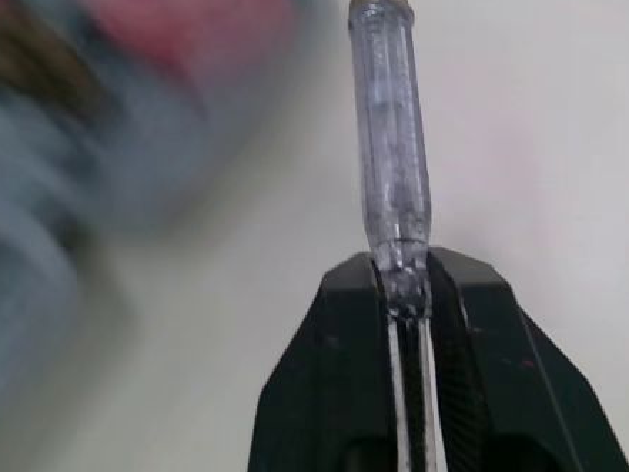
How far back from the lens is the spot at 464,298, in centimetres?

Roughly 7.3 cm

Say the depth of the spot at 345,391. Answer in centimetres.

Roughly 6.2 cm

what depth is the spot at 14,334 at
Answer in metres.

Roughly 0.149 m

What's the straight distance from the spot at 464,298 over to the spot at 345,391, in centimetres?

Roughly 2.1 cm

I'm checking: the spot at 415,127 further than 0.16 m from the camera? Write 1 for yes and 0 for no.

0

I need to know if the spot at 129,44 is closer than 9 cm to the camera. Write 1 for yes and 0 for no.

0

